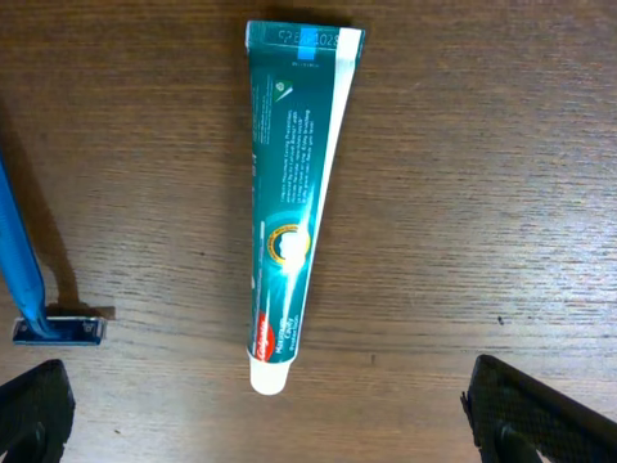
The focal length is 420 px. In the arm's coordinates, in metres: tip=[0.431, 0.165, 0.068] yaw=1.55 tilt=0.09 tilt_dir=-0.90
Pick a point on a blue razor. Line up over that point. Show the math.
Blue razor: pixel (39, 329)
Where the gripper would land: (282, 250)
Error right in the picture ≈ -0.102 m
Error up in the picture ≈ -0.048 m
Picture right, in the arm's axes = (cos(yaw), sin(yaw)) = (cos(1.55), sin(1.55)) = (0.021, 1.000)
Picture up, in the arm's axes = (-sin(yaw), cos(yaw)) = (-1.000, 0.021)
Move = error right × picture right + error up × picture up = -0.102 × (0.021, 1.000) + (-0.048) × (-1.000, 0.021) = (0.046, -0.103) m
Goal = tip + move = (0.431, 0.165) + (0.046, -0.103) = (0.477, 0.062) m
Length of the move = √(0.046² + (-0.103)²) = 0.113 m
Lined up to begin with (within 0.02 m)? 0.113 ≥ 0.02, so no
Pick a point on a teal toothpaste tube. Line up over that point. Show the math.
Teal toothpaste tube: pixel (305, 55)
Where the gripper would land: (282, 250)
Error right in the picture ≈ 0.005 m
Error up in the picture ≈ 0.061 m
Picture right, in the arm's axes = (cos(yaw), sin(yaw)) = (cos(1.55), sin(1.55)) = (0.021, 1.000)
Picture up, in the arm's axes = (-sin(yaw), cos(yaw)) = (-1.000, 0.021)
Move = error right × picture right + error up × picture up = 0.005 × (0.021, 1.000) + 0.061 × (-1.000, 0.021) = (-0.061, 0.006) m
Goal = tip + move = (0.431, 0.165) + (-0.061, 0.006) = (0.370, 0.171) m
Length of the move = √((-0.061)² + 0.006²) = 0.061 m
Lined up to begin with (within 0.02 m)? 0.061 ≥ 0.02, so no
